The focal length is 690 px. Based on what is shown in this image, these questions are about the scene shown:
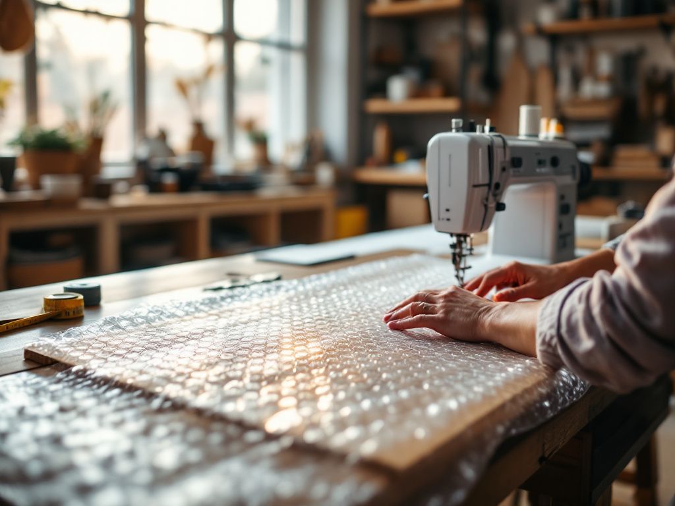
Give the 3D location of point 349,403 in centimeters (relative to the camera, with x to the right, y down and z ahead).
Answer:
(1, 18, 81)

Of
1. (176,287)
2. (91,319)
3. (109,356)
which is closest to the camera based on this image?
(109,356)

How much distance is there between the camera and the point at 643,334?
802 mm

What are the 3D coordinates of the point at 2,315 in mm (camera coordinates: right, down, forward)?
(-617, 116, 1268)

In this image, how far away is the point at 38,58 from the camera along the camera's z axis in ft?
11.2

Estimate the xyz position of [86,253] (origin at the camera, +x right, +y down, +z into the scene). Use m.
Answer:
(-1.14, 0.00, 3.13)

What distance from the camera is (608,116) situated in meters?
4.23

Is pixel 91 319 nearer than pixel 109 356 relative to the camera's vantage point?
No

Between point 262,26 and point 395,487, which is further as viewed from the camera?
point 262,26

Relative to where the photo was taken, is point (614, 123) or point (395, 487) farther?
point (614, 123)

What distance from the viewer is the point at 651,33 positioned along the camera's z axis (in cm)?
432

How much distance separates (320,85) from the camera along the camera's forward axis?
16.2 ft

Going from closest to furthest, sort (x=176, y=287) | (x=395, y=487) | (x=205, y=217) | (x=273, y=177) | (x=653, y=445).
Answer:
(x=395, y=487), (x=176, y=287), (x=653, y=445), (x=205, y=217), (x=273, y=177)

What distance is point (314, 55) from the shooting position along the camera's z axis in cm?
494

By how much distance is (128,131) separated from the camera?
12.6ft

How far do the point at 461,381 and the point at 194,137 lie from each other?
132 inches

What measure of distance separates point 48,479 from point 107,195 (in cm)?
261

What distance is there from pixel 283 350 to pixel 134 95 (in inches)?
125

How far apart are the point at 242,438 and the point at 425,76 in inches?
175

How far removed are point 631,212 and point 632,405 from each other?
762mm

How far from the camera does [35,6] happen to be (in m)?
3.35

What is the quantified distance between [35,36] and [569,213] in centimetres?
278

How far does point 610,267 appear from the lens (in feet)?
4.85
